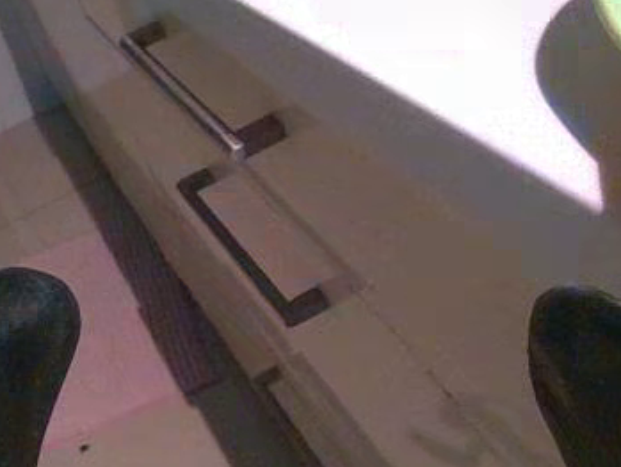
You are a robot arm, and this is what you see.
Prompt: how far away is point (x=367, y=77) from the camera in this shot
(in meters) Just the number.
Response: 0.219

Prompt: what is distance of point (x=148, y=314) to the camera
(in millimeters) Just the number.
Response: 1200

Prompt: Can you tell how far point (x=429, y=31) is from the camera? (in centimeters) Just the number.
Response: 23.1

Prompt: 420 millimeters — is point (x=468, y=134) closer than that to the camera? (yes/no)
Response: yes

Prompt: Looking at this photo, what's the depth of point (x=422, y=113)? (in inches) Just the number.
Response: 7.9

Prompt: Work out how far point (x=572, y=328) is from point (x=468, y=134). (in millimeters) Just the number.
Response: 97

